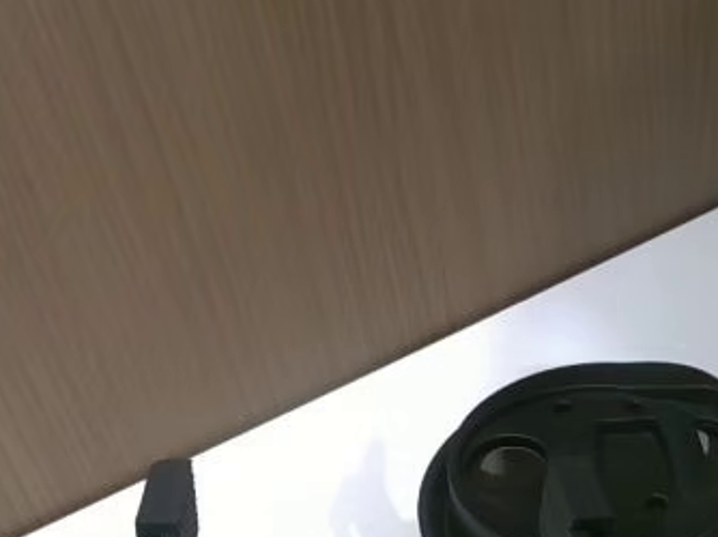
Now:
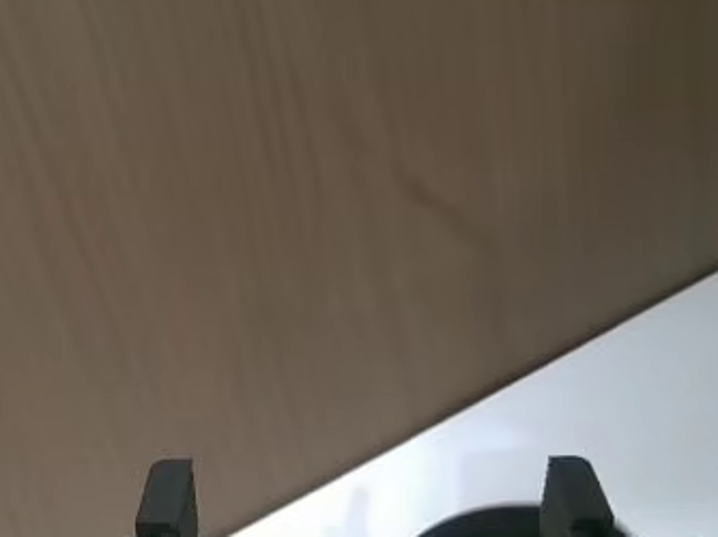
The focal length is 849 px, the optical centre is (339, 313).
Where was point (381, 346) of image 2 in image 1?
[454, 221]
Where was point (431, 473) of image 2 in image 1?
[502, 356]
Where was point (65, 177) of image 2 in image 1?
[122, 19]
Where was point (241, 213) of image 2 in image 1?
[310, 68]
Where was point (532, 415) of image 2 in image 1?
[612, 301]
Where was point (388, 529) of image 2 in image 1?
[455, 410]
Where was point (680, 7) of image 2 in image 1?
out of view
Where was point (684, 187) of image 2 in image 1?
out of view
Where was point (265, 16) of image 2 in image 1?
out of view
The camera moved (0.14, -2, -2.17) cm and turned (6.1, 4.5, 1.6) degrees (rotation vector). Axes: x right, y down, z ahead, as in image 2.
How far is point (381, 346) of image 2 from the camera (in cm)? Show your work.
Same point in image 1: (454, 221)
Lens distortion: small
Corrected for the turn = (454, 221) rotated by (-6.1, -4.5, -1.6) degrees = (385, 310)
Parallax in y = 310 − 346 = -36 px
Pixels from centre = 310 − 313 = -3 px
Depth = (focal length × move down − pixels from centre × move ahead) / parallax = (849 × (-2) − (-3) × (-2.17)) / (-36) = (-1698 − 6.51) / (-36) = -1704.51 / (-36) = 47.3 cm
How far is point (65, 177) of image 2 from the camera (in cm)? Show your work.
Same point in image 1: (122, 19)
Lens distortion: small
Corrected for the turn = (122, 19) rotated by (-6.1, -4.5, -1.6) degrees = (50, 118)
Parallax in y = 118 − 177 = -59 px
Pixels from centre = 118 − 313 = -195 px
Depth = (focal length × move down − pixels from centre × move ahead) / parallax = (849 × (-2) − (-195) × (-2.17)) / (-59) = (-1698 − 423.15) / (-59) = -2121.15 / (-59) = 36.0 cm
